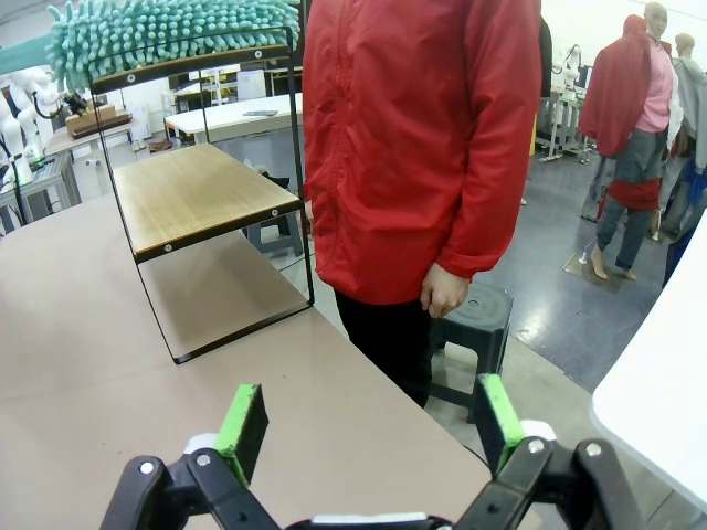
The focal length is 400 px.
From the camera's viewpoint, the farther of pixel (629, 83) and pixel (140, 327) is pixel (629, 83).
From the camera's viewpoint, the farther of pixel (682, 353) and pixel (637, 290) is pixel (637, 290).
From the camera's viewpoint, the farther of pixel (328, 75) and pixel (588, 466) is pixel (328, 75).
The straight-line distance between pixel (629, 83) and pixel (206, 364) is 2206 mm.
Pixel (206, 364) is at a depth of 465 mm.
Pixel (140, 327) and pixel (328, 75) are 473 mm apart.
